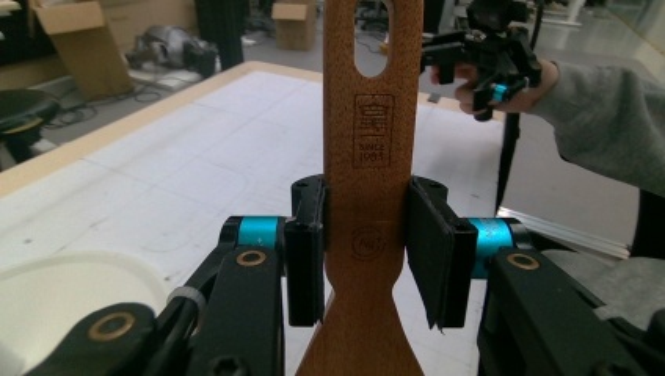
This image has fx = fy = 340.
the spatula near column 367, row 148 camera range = 8.8 cm
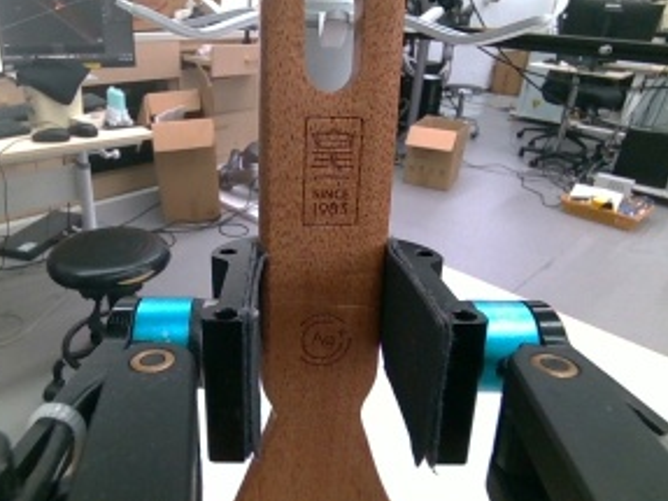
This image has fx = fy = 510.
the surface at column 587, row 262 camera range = 249.9 cm
